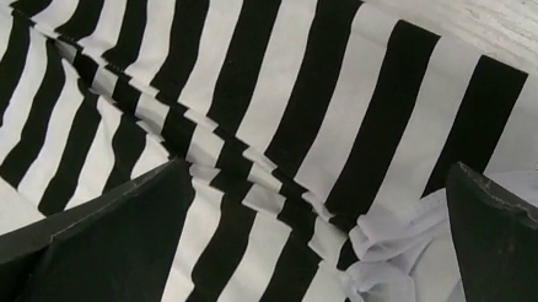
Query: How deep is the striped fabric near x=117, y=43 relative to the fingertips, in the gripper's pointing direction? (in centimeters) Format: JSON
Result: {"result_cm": 12.7}
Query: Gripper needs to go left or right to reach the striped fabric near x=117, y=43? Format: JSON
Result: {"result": "left"}
